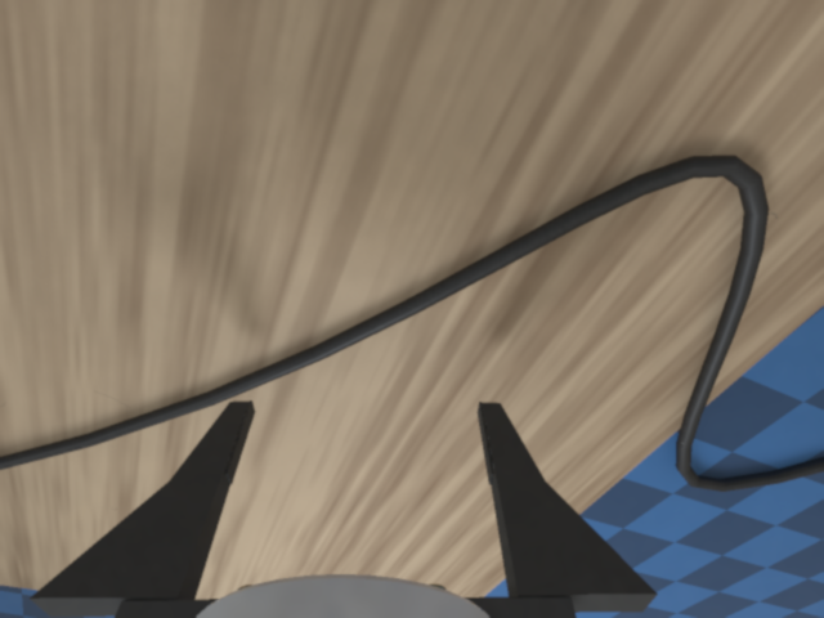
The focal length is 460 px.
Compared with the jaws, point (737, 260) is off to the right.
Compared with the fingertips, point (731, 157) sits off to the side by 9.5 cm right.
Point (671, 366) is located 10.8 cm from the end effector's fingertips.
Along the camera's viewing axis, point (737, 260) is 13.5 cm out.
